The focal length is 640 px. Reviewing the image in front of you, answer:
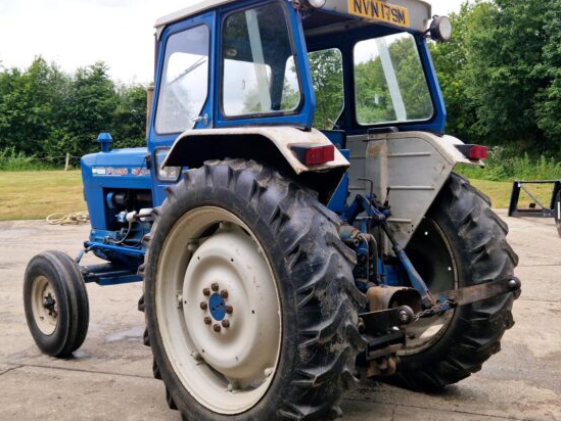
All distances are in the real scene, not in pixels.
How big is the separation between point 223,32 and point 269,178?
1206mm

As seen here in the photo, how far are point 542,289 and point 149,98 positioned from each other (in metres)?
4.78

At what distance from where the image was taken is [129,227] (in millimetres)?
5196

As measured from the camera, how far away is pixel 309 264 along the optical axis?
2690 mm

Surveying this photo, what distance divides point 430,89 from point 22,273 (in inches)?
244

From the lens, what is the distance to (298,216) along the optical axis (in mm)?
2763

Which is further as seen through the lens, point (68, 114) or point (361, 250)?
point (68, 114)

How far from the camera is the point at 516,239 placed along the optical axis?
1047cm

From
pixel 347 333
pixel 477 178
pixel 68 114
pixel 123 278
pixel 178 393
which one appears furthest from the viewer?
pixel 68 114

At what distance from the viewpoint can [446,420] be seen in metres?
3.46

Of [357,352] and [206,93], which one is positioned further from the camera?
[206,93]

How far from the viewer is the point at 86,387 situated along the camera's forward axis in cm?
404

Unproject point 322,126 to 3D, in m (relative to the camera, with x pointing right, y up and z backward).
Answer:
(0.28, 0.56, -4.26)

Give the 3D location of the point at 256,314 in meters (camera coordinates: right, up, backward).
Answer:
(-0.11, -0.48, -2.99)

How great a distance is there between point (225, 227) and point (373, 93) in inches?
64.7

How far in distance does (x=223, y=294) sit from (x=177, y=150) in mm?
871

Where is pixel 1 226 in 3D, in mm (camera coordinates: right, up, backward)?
(-5853, -330, -13507)

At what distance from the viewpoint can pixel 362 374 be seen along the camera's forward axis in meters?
3.23

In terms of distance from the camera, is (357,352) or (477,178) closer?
(357,352)

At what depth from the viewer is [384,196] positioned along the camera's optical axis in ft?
12.5

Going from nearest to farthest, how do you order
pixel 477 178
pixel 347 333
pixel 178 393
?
pixel 347 333 < pixel 178 393 < pixel 477 178

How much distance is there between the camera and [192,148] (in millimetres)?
3523

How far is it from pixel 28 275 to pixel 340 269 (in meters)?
3.15
